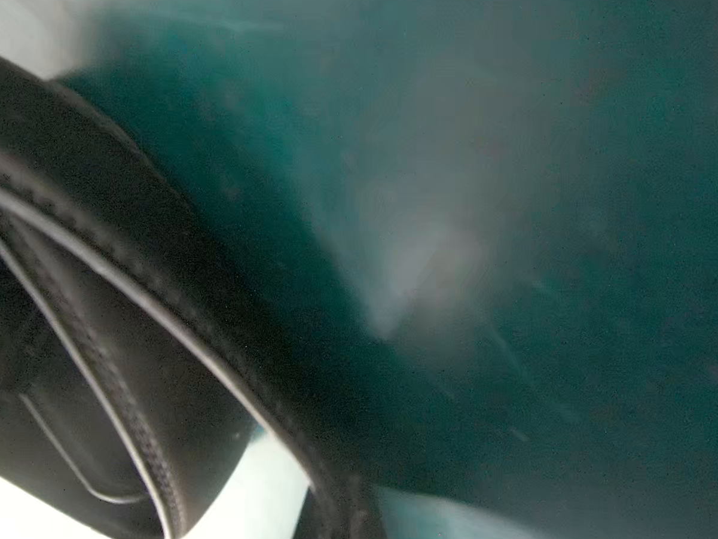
- Which is more close to camera, the spot at pixel <531, 471> or the spot at pixel <586, 59>?
- The spot at pixel <586, 59>.
- How far away from the viewer does the spot at pixel <296, 529> sit, in m?
- 0.078 meters.
- How far would I have to move to get from the spot at pixel <586, 59> to the spot at pixel <531, 471> in a straight line, in m?
- 0.059 meters.
- How far is the spot at pixel <510, 252> from where the picture was taken, in m?
- 0.057 meters.
- From this vantage point, how far off is the spot at pixel <210, 3>, in m?
- 0.061 meters.
- Tell me how far into the scene the spot at pixel <489, 78> sits, measured from the camera. I need it in m.
- 0.049 meters.
- Judge whether the spot at pixel <394, 304> lies more than 0.05 meters away from the camera. (Y/N)
- Y.
